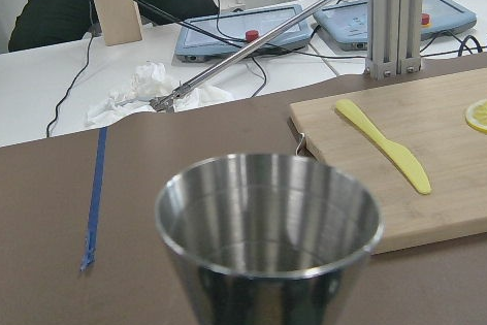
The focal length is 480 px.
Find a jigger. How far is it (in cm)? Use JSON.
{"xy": [258, 274], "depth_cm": 17.7}
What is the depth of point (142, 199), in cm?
49.3
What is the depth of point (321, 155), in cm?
48.9
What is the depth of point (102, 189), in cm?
51.8
